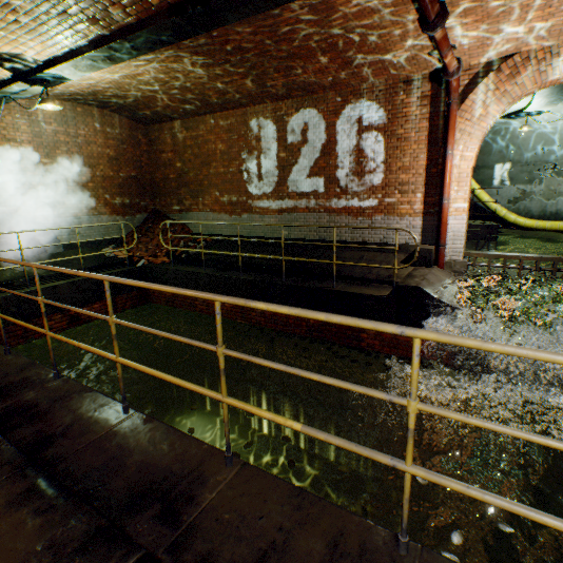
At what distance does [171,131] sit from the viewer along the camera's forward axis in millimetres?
11521

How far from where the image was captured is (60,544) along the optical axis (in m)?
1.89

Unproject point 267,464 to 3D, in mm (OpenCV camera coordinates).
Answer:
(-353, 4584, 8602)

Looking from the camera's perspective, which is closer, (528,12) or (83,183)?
(528,12)

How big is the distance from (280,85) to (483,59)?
4438mm

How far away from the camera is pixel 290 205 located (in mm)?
9736

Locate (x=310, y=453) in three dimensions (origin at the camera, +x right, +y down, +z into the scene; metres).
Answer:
(0.72, 4.21, 8.36)

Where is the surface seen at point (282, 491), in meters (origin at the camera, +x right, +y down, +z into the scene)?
(0.00, 1.41, 2.31)

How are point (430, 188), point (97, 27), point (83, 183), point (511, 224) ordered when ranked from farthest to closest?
point (511, 224), point (83, 183), point (430, 188), point (97, 27)

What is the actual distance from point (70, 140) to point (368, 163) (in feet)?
28.8

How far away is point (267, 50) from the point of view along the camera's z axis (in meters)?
6.63

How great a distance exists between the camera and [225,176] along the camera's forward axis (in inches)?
423

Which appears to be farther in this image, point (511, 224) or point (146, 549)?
point (511, 224)

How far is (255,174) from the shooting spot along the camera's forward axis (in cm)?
1012

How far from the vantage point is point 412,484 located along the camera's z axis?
717 cm

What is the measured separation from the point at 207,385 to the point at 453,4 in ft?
33.1

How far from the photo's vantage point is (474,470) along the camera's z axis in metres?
6.60

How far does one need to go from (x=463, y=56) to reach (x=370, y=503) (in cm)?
942

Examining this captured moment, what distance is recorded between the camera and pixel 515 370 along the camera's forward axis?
5825 millimetres

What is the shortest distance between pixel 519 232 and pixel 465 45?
1095 cm

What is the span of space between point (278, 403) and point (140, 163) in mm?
9546

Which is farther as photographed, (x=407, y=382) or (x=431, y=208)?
(x=431, y=208)

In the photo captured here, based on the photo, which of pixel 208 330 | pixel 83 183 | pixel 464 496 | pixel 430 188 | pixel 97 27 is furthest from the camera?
pixel 83 183
